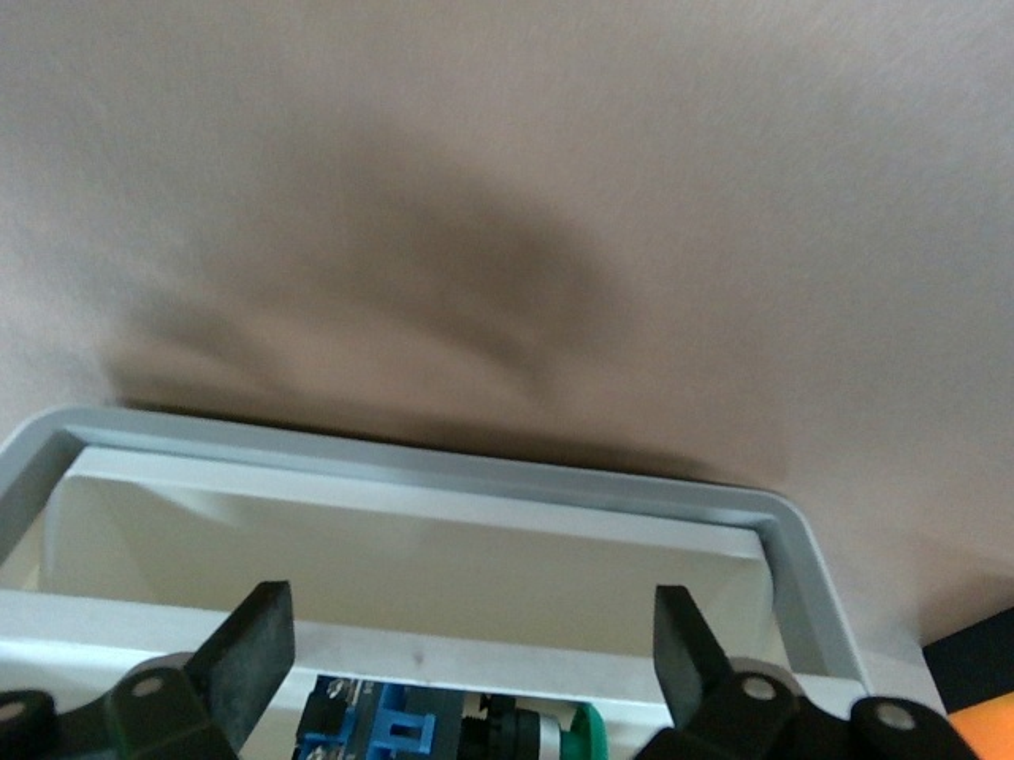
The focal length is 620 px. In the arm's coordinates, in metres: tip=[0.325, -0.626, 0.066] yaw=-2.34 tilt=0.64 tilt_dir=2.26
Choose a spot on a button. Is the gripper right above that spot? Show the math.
Button: at (461, 735)
Where the gripper would land: (498, 417)
Offset right in the image ≈ -0.002 m
Offset up in the image ≈ -0.024 m
Image right, in the arm's axes = (cos(yaw), sin(yaw)) = (cos(-2.34), sin(-2.34)) = (-0.696, -0.718)
Image up, in the arm's axes = (-sin(yaw), cos(yaw)) = (0.718, -0.696)
Move = offset right × image right + offset up × image up = -0.002 × (-0.696, -0.718) + (-0.024) × (0.718, -0.696) = (-0.016, 0.018) m
Goal = tip + move = (0.325, -0.626) + (-0.016, 0.018) = (0.309, -0.608) m
Length of the move = √((-0.016)² + 0.018²) = 0.024 m
Lined up (within 0.02 m)? 0.024 ≥ 0.02, so no
